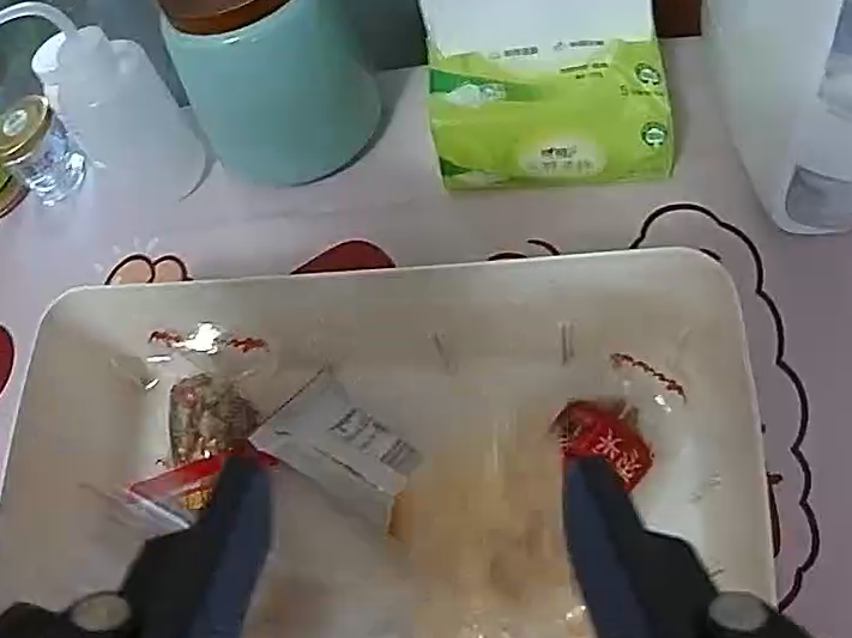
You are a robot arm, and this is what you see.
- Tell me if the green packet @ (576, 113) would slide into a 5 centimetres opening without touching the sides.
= no
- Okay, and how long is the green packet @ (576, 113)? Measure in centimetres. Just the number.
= 12.6
